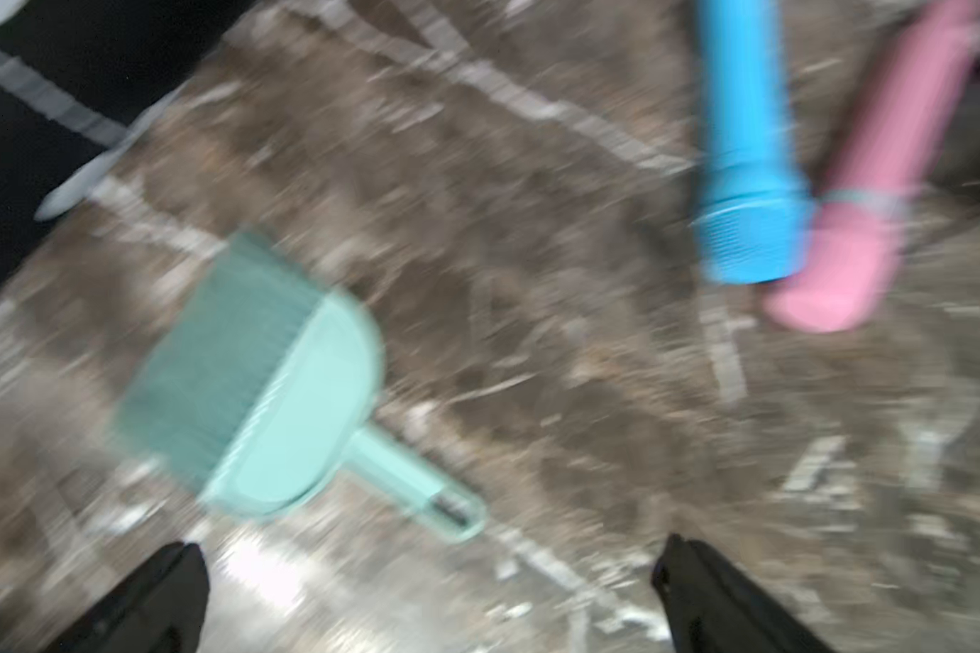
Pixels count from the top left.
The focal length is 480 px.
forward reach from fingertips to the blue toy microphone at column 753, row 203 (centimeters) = 17.8
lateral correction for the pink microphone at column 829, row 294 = right
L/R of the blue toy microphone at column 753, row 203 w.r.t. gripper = right
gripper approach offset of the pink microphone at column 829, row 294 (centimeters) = 15.6
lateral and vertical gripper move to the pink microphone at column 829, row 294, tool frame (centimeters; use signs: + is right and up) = [+20.5, -2.4]
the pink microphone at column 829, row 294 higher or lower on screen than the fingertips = higher
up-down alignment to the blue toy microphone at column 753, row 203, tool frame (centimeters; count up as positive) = +1.5
